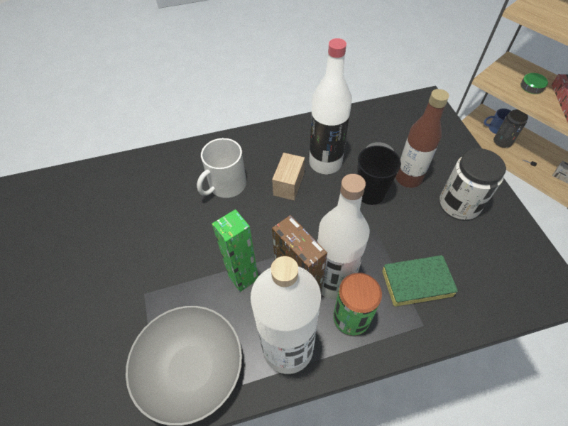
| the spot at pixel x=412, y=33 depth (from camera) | 221.4 centimeters. |
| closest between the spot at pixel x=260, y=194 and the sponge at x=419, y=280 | The sponge at x=419, y=280. |
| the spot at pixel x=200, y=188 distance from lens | 82.3 centimeters. |
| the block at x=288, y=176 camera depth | 84.1 centimeters. |
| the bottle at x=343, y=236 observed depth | 58.0 centimeters. |
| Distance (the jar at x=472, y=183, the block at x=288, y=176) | 35.1 centimeters. |
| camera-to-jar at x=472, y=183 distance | 75.0 centimeters. |
